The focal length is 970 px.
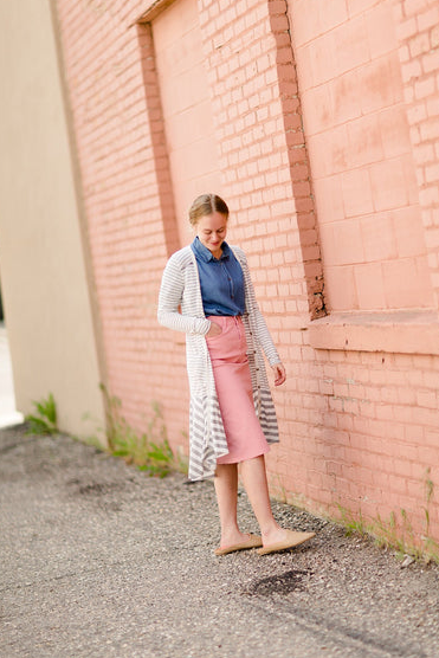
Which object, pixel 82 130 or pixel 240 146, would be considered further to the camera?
pixel 82 130

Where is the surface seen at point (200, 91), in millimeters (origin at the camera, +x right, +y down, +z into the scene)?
(-136, -1698, 6952)

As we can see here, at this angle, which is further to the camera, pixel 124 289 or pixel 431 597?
pixel 124 289

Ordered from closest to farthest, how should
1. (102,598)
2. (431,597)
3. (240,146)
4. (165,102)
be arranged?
(431,597) → (102,598) → (240,146) → (165,102)

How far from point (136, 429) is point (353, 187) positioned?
4.24 metres

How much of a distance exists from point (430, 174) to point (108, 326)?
5345mm

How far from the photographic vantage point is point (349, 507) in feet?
18.0

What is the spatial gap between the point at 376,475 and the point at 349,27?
7.74 ft

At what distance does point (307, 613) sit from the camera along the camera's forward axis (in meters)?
4.36

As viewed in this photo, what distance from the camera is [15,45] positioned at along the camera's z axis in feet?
34.2

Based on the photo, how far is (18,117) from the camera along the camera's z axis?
10699mm

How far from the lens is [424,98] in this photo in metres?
4.33

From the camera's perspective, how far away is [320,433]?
18.8 ft

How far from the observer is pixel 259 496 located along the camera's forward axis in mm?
5204

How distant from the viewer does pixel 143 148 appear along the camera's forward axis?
7.79m

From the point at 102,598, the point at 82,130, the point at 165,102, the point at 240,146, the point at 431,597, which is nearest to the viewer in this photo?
the point at 431,597

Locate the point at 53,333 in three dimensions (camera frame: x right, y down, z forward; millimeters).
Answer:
(-1818, 45, 10717)

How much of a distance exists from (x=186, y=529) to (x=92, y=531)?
712 mm

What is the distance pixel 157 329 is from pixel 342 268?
114 inches

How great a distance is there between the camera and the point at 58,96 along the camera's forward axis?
9.33m

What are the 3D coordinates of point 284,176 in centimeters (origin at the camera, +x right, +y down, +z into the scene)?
(38, -89, 569)

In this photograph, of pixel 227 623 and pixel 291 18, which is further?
pixel 291 18

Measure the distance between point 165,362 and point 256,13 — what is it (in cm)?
320
